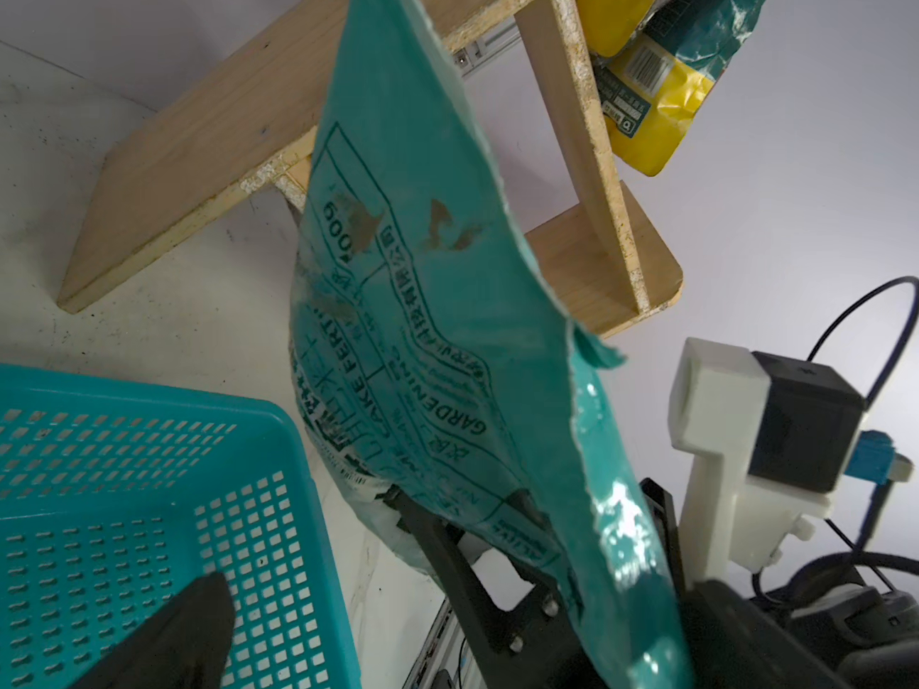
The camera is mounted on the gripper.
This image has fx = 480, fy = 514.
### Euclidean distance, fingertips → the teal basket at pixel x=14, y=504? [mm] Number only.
332

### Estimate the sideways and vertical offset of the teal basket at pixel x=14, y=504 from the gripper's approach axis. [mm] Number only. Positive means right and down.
[-268, 126]

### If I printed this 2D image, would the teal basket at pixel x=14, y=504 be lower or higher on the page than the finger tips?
higher

